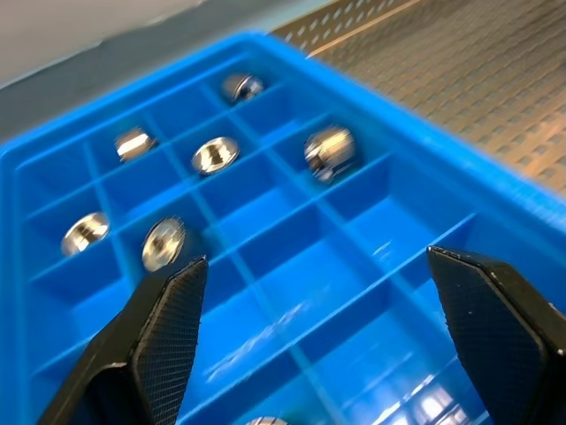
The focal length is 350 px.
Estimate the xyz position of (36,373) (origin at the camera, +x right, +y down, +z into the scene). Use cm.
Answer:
(-10.8, 6.8, 15.1)

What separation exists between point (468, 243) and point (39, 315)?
8.67 inches

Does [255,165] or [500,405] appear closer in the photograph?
[500,405]

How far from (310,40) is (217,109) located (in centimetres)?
16.9

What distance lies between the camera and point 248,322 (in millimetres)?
187

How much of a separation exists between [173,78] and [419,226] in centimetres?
21.8

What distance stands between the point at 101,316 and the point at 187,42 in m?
0.368

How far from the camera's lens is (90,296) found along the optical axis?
21.0 cm

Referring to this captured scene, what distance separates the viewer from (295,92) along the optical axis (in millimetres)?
257

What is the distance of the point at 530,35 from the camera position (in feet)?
1.056

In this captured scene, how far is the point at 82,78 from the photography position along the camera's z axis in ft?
1.422

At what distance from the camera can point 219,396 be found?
13.1 cm

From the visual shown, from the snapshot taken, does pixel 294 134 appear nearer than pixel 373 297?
No

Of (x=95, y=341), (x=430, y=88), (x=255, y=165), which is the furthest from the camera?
(x=430, y=88)

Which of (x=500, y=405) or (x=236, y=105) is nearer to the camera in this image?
(x=500, y=405)

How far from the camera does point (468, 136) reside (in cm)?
25.3

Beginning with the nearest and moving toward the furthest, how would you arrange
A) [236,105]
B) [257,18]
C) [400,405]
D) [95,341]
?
1. [95,341]
2. [400,405]
3. [236,105]
4. [257,18]

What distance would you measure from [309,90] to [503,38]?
9.00 inches

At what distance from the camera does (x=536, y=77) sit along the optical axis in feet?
0.927

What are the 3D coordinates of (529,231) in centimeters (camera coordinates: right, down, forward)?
(9.7, 0.5, 13.6)

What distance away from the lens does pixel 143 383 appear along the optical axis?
2.49 inches

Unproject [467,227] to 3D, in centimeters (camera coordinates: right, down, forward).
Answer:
(8.5, 0.4, 16.0)

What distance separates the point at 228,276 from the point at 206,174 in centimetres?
8.3
